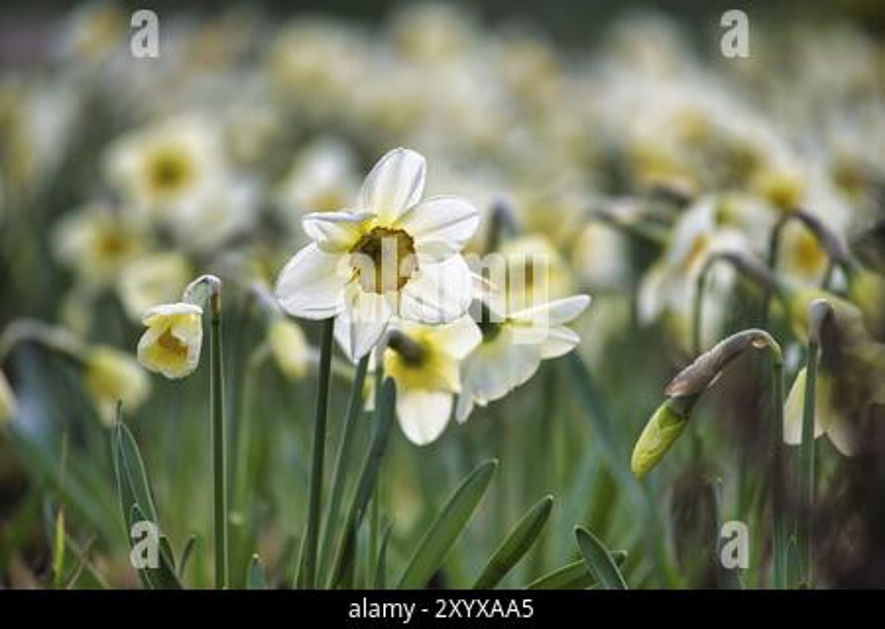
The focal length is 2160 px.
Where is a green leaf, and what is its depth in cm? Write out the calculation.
Pixel: (364, 484)
Endpoints: (335, 586), (392, 380)
Size in pixels = sqrt((392 - 335)**2 + (586 - 380)**2) = 214 px
True size ~ 8.5 cm
Depth = focal length * true size / size in pixels = 2160 * 8.5 / 214 = 85.8 cm
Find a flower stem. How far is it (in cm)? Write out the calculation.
Pixel: (217, 449)
Endpoints: (217, 291), (221, 586)
Size in pixels = sqrt((221 - 217)**2 + (586 - 291)**2) = 295 px
True size ~ 11.6 cm
Depth = focal length * true size / size in pixels = 2160 * 11.6 / 295 = 84.9 cm
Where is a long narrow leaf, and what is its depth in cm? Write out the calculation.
Pixel: (447, 527)
Endpoints: (406, 588), (492, 460)
Size in pixels = sqrt((492 - 406)**2 + (588 - 460)**2) = 154 px
True size ~ 6.3 cm
Depth = focal length * true size / size in pixels = 2160 * 6.3 / 154 = 88.4 cm
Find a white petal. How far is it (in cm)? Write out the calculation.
Pixel: (441, 225)
Endpoints: (406, 230), (478, 217)
Size in pixels = sqrt((478 - 406)**2 + (230 - 217)**2) = 73 px
True size ~ 2.8 cm
Depth = focal length * true size / size in pixels = 2160 * 2.8 / 73 = 82.8 cm
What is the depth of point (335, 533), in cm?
88.7
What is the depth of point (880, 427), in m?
0.881
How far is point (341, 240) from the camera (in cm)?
82.4
